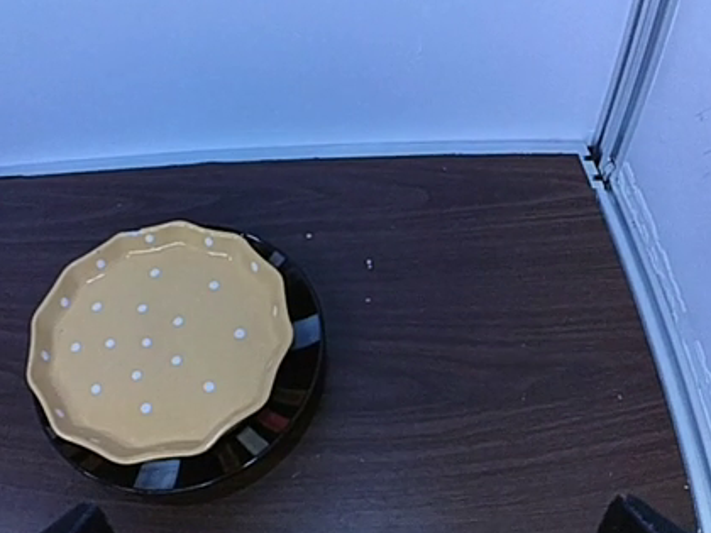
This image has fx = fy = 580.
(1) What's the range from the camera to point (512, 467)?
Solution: 36.0 centimeters.
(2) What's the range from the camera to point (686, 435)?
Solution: 36.3 centimeters.
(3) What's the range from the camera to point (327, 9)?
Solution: 45.8 centimeters.
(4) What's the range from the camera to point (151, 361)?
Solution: 38.2 centimeters.
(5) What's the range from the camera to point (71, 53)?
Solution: 47.3 centimeters.
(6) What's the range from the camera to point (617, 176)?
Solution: 54.1 centimeters.
